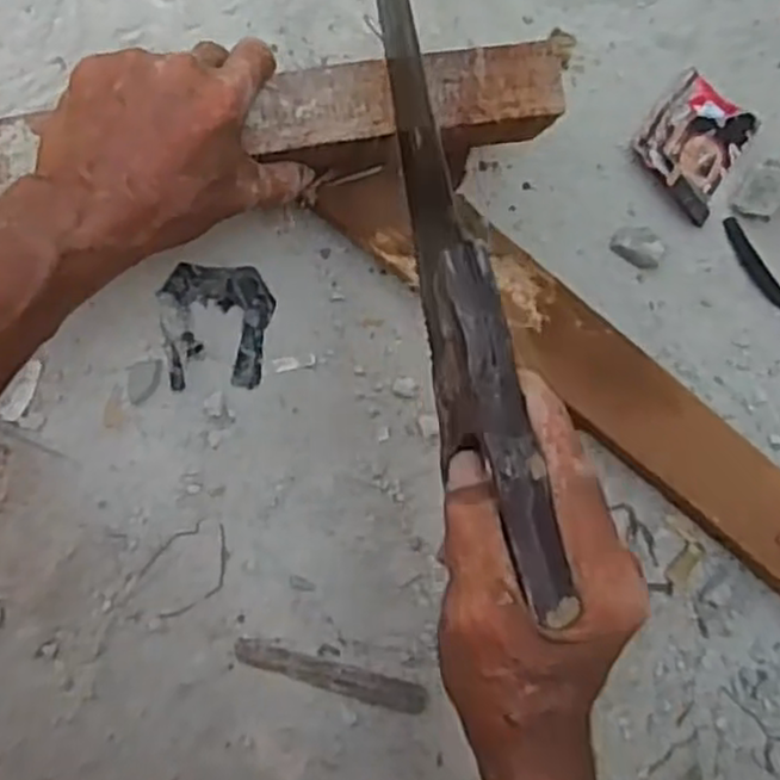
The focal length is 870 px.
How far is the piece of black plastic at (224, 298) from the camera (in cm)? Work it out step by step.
Opposite edges: (183, 262), (183, 390)
Actual size ≈ 7.1 cm
Apparent size = 390 - 262 = 128 px
Distance from the camera = focal length · actual size / apparent size = 870 · 7.1 / 128 = 48.3 cm
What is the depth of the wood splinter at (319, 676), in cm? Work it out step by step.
Opposite edges: (234, 646), (427, 704)
Actual size ≈ 10.9 cm
Apparent size = √((427 - 234)² + (704 - 646)²) = 202 px
Distance from the camera = focal length · actual size / apparent size = 870 · 10.9 / 202 = 46.9 cm
